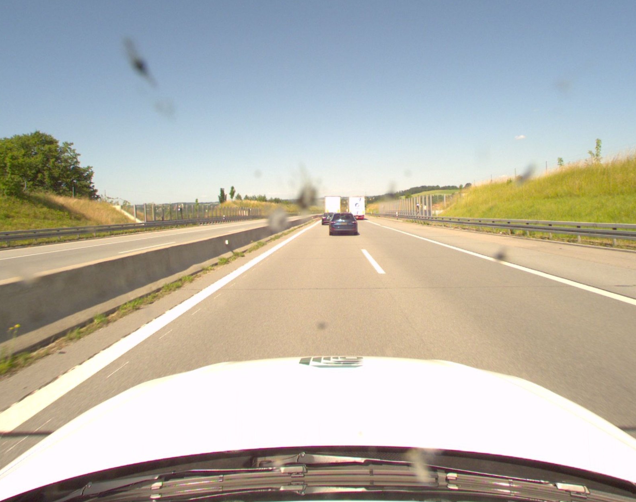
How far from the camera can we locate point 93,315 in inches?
223

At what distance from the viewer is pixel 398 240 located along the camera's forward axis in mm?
19672

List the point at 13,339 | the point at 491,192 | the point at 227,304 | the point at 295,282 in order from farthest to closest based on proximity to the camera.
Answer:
the point at 491,192 → the point at 295,282 → the point at 227,304 → the point at 13,339

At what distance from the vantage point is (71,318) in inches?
210

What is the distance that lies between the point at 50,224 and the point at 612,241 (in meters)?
33.0

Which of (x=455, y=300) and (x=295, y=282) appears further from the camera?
(x=295, y=282)

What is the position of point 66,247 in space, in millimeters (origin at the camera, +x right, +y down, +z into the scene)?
(-13279, -269, 20983)

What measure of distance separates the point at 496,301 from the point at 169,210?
44.2 metres

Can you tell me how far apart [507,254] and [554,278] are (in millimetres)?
4599

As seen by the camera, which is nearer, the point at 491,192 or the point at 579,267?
the point at 579,267

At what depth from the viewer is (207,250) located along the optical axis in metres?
11.3

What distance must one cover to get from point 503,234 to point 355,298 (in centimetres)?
1844

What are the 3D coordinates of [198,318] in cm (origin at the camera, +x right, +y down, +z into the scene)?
(-173, 94, 582)

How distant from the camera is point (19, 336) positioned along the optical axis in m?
4.48

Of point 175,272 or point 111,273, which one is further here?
point 175,272

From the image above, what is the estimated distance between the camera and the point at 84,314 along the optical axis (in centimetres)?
561

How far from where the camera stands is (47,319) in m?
5.04

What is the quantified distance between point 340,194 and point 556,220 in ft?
144

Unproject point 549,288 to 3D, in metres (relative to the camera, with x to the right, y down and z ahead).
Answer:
(4.34, 0.68, 7.35)

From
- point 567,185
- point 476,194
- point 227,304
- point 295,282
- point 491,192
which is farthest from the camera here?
point 476,194

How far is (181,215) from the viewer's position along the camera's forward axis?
48.8 meters

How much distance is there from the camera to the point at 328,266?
10.8m

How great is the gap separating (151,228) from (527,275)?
37916 mm
